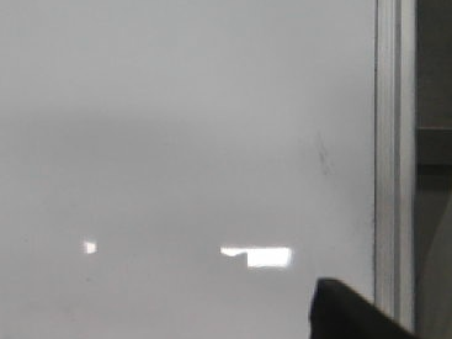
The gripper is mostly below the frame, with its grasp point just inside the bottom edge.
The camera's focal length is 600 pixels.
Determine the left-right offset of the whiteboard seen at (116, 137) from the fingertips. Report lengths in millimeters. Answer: Maybe 17 mm left.
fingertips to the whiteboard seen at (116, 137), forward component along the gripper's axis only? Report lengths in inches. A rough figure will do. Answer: Around 8 in forward.
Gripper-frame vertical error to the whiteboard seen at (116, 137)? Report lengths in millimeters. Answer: The gripper should go 28 mm down.
